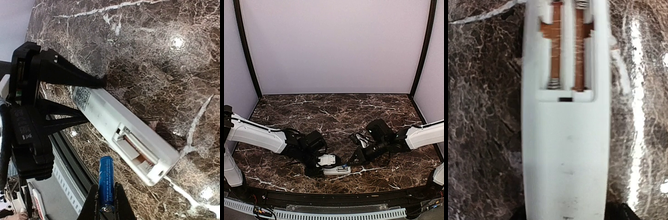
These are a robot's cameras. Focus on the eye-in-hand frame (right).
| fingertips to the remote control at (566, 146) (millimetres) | 45 |
